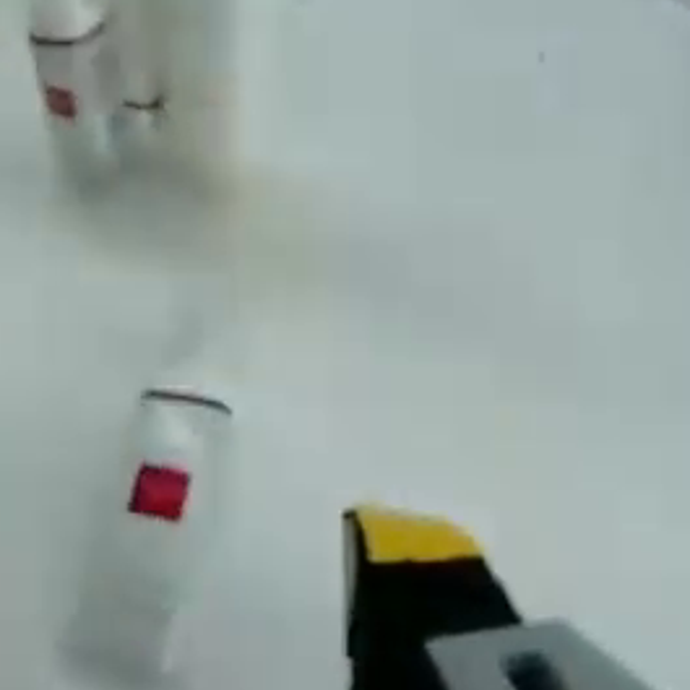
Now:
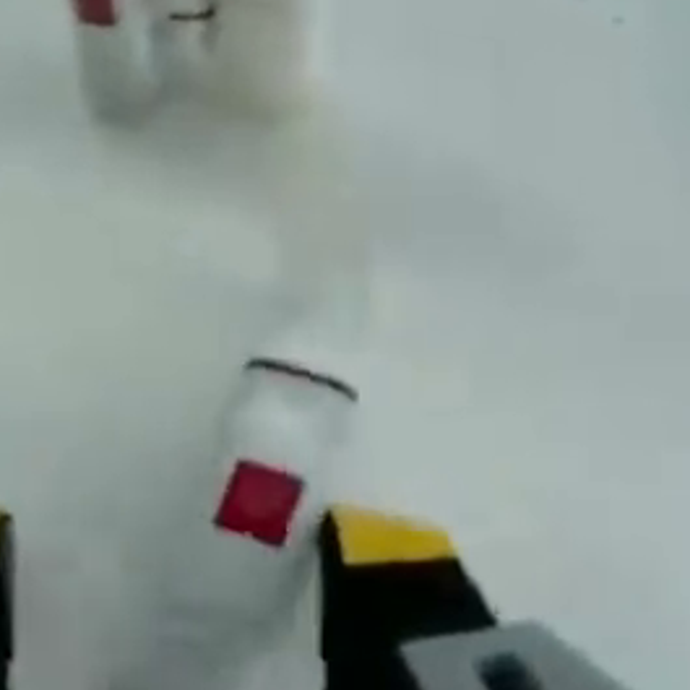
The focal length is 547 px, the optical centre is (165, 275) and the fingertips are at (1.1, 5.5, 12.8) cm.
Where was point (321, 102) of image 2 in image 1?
[256, 176]
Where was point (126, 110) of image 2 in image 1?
[92, 182]
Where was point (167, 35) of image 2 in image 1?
[123, 122]
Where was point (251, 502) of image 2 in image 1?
[154, 494]
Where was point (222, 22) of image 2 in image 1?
[167, 111]
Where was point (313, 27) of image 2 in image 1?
[241, 119]
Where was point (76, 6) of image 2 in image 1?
[47, 100]
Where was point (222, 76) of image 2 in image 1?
[171, 153]
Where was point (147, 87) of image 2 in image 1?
[108, 164]
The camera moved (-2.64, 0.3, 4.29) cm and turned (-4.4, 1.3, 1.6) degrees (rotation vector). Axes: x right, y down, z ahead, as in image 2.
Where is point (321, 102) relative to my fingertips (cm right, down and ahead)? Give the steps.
Same point in image 1: (256, 176)
Lens distortion: too large to triangulate
Depth by eye ≈ 21.4 cm
Right of the camera ≈ 6.5 cm
Down from the camera ≈ -7.2 cm
Offset = (right, down, depth) - fingertips = (6.5, -7.2, 21.4) - (1.1, 5.5, 12.8) = (5.4, -12.7, 8.6) cm
Between the fingers? no
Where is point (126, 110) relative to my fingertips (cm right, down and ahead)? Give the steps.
Same point in image 1: (92, 182)
Lens distortion: small
Without the rotation = (92, 182) rotated by (4.4, -1.3, -1.6) degrees = (75, 140)
Parallax in x = 75 - 126 = -51 px
Pixels from centre = 75 - 165 = -90 px
Depth = (focal length · move right - pixels from centre · move ahead) / parallax = (547 · (-2.64) - (-90) · 4.29) / (-51) = (-1444.08 - (-386.1)) / (-51) = -1057.98 / (-51) = 20.7 cm
Right of the camera ≈ -1.5 cm
Down from the camera ≈ -6.4 cm
Offset = (right, down, depth) - fingertips = (-1.5, -6.4, 20.7) - (1.1, 5.5, 12.8) = (-2.6, -11.9, 7.9) cm
Between the fingers? no
